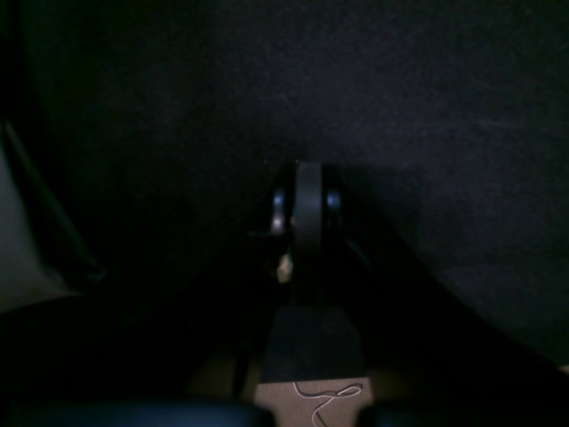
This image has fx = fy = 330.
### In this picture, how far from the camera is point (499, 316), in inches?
5.2 inches.

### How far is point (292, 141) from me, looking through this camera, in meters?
0.125 meters.

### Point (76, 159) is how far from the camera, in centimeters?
14.3 centimeters.

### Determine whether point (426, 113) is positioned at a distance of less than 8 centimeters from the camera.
No.

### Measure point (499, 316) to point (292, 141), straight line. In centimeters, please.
11.6 centimeters.

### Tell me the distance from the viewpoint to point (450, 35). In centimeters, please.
10.4 centimeters.

